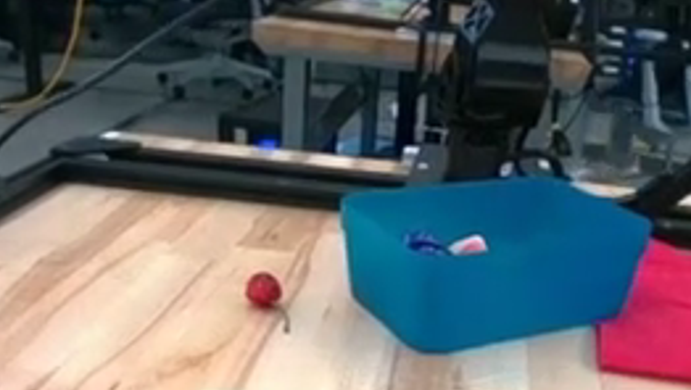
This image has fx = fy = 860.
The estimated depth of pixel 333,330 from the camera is 53.9 centimetres.
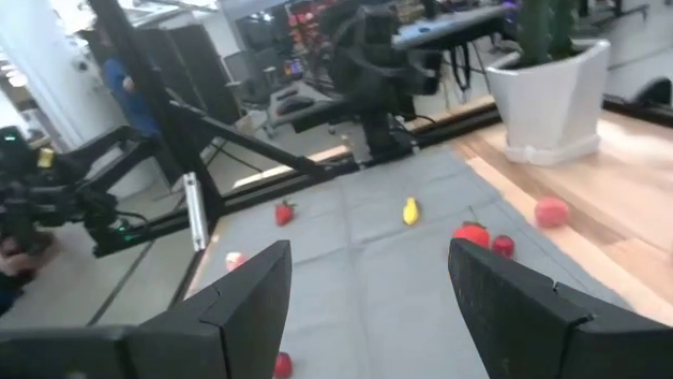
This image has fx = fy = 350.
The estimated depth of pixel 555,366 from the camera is 6.2 centimetres.
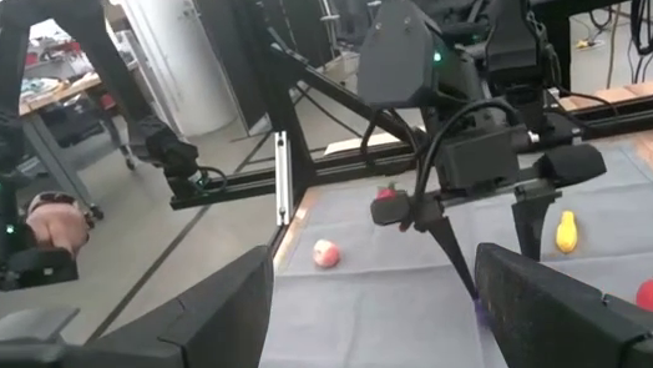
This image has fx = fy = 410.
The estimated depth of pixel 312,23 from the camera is 443.6 centimetres.
